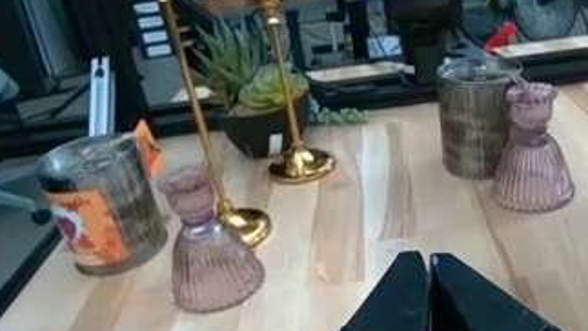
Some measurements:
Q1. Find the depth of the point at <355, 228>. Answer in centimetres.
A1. 48.0 cm

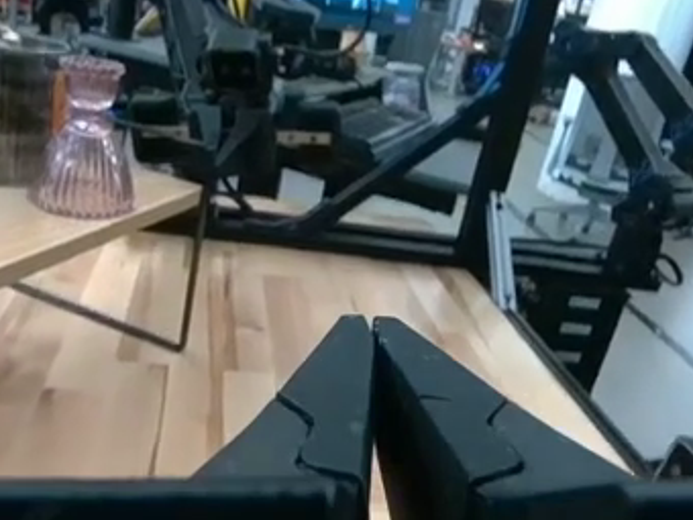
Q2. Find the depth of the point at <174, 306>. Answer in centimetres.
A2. 49.2 cm

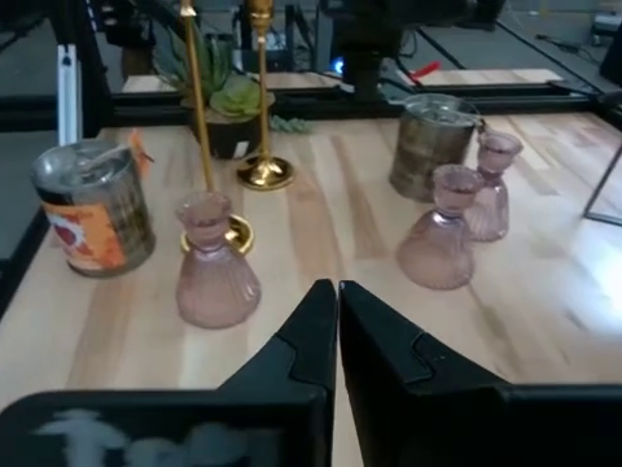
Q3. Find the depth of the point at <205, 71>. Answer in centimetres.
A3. 46.2 cm

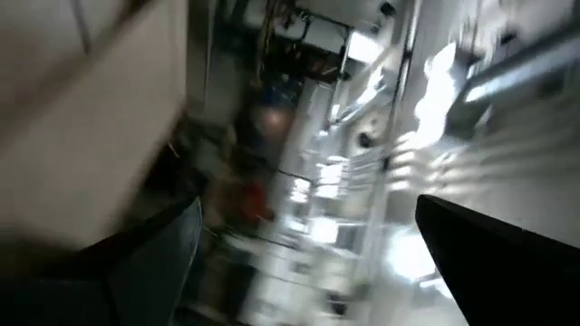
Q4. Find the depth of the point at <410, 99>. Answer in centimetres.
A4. 248.7 cm

